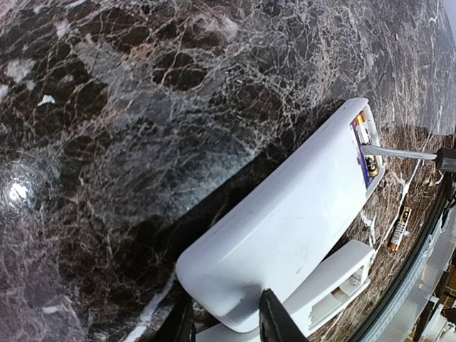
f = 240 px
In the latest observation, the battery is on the right.
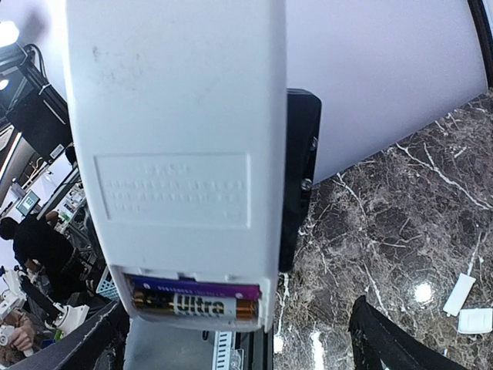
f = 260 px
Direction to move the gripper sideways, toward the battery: left.
